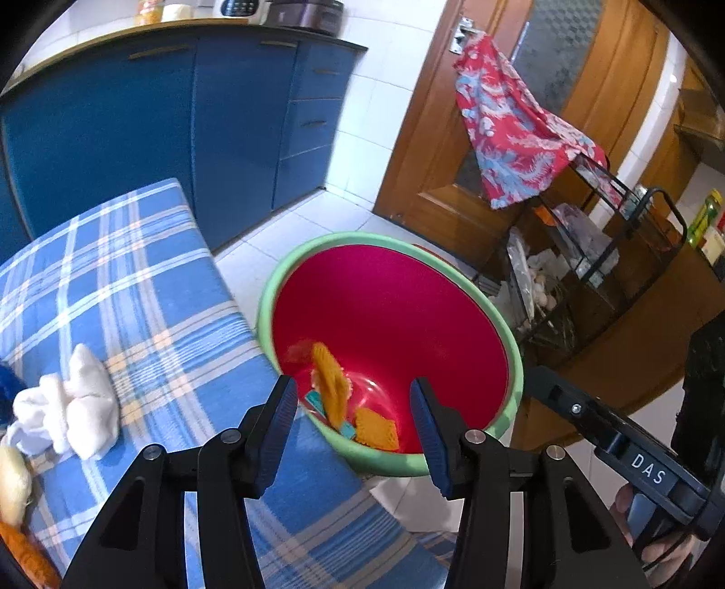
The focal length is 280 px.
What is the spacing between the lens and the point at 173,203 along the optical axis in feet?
0.80

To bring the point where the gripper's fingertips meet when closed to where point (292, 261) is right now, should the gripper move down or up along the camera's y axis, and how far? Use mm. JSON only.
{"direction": "up", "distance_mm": 78}

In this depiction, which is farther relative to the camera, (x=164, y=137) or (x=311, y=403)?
(x=164, y=137)

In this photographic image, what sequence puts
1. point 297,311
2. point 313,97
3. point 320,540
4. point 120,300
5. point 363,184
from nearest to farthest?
point 320,540 < point 120,300 < point 297,311 < point 313,97 < point 363,184

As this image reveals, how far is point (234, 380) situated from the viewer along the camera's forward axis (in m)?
0.15

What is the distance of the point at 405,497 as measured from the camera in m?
0.57

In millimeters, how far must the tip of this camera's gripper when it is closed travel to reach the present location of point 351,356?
303

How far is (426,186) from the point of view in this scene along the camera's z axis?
110.3cm

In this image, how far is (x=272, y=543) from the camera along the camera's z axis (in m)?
0.10

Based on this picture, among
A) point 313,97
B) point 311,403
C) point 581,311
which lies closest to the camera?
point 311,403

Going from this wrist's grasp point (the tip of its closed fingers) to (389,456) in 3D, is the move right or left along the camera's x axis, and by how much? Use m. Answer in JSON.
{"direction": "right", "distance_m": 0.021}

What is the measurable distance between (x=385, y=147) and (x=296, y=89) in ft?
1.63

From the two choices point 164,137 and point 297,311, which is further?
point 164,137

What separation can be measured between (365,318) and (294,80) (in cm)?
85.4

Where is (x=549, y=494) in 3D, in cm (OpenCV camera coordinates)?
(5.0, 4.8, 4.7)

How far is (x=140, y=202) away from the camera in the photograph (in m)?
0.23

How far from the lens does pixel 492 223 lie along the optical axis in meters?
1.05

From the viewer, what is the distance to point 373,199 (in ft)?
4.25

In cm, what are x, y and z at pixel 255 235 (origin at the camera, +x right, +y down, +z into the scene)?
(-40.0, -29.5, 103.3)

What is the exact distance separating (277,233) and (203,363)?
100.3cm

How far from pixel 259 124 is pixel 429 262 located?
0.76 metres

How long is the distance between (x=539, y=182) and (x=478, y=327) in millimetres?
597

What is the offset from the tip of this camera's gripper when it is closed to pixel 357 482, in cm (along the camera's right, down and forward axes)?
(0.1, 6.1, 0.4)

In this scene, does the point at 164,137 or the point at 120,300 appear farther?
the point at 164,137

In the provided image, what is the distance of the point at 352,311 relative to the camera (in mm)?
365

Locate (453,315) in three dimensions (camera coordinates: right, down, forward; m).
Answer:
(0.118, 0.007, 0.325)

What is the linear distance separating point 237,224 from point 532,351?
1.13m
